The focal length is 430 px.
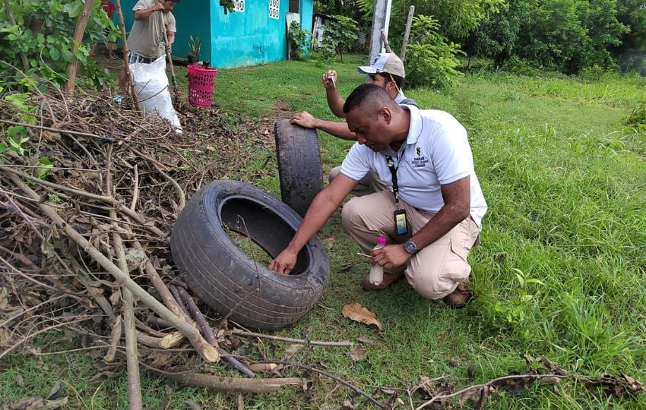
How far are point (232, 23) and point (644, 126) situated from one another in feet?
31.0

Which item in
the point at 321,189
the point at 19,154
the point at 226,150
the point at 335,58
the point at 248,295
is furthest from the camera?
the point at 335,58

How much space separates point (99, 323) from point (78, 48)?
2770mm

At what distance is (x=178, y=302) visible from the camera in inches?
87.4

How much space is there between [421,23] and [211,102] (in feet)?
23.6

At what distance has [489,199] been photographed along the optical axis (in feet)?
13.4

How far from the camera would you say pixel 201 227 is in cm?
232

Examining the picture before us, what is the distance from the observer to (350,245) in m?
3.58

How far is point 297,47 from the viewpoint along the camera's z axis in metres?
15.9

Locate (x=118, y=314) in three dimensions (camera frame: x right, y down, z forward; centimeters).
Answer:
(-99, 53, 209)

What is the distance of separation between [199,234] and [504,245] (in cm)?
231

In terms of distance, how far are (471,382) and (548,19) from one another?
19.5 m

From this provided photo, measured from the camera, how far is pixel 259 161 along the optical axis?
4.89 metres

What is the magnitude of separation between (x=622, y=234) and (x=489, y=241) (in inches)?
43.9

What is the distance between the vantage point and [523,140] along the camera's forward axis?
5.93m

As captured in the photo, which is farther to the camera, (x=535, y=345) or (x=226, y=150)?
(x=226, y=150)

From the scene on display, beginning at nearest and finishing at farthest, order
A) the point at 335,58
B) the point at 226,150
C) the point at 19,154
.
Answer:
the point at 19,154, the point at 226,150, the point at 335,58

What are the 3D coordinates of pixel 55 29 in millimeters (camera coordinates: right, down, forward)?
(-2405, -1579, 3867)

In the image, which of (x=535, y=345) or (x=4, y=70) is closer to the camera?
(x=535, y=345)

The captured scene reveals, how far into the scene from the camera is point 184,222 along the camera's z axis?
7.91ft

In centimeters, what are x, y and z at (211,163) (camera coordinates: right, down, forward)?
(-99, -37, 384)

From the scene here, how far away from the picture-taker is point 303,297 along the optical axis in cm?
238

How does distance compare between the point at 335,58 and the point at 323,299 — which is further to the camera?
the point at 335,58
